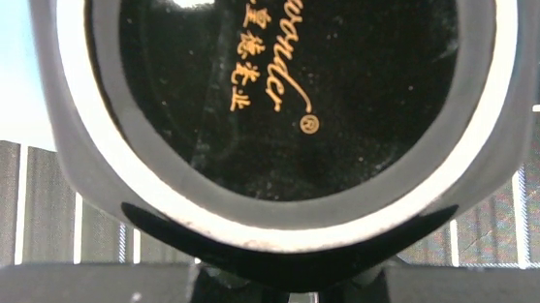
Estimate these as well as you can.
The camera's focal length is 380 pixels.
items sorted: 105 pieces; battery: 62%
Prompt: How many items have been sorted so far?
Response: So far, 105 pieces have been sorted.

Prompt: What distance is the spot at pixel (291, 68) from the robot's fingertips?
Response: It's 3 in.

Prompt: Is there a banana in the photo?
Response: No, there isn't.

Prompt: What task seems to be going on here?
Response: A shiny black object with gold lettering seems to be held or approached very close to the camera, but the exact task isn't clear.

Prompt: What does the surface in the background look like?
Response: It is a dark grey surface with pale stripes running across it.

